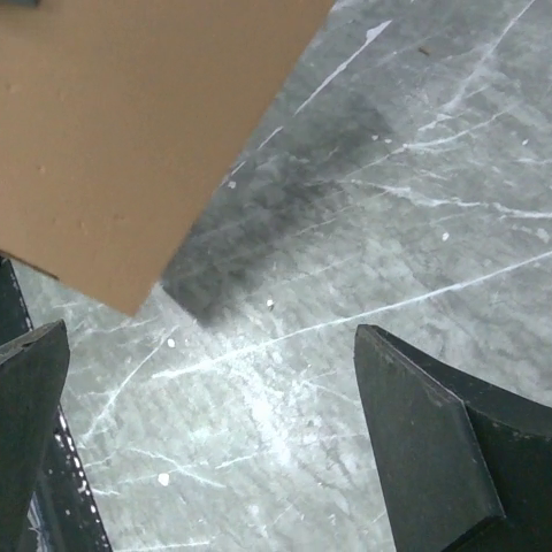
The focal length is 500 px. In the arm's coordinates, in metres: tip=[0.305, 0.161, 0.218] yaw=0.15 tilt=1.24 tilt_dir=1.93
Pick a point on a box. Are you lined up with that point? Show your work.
Box: at (84, 104)
Spot straight below the gripper: (388, 388)
Error right in the image ~ -0.128 m
Error up in the image ~ 0.162 m
Image right, in the arm's axes = (cos(yaw), sin(yaw)) = (cos(0.15), sin(0.15)) = (0.989, 0.149)
Image up, in the arm's axes = (-sin(yaw), cos(yaw)) = (-0.149, 0.989)
Move = error right * image right + error up * image up = -0.128 * (0.989, 0.149) + 0.162 * (-0.149, 0.989) = (-0.151, 0.141) m
New position = tip + move = (0.305, 0.161) + (-0.151, 0.141) = (0.154, 0.302) m
Length of the move = sqrt((-0.151)**2 + 0.141**2) = 0.207 m
Lined up (within 0.02 m)? 0.207 >= 0.02, so no
